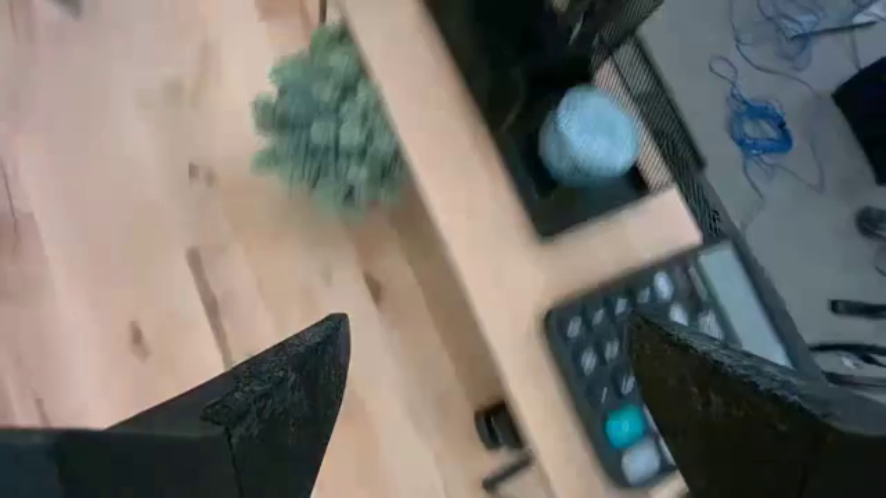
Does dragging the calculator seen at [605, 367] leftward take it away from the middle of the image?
No.
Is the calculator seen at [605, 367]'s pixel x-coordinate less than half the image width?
No.
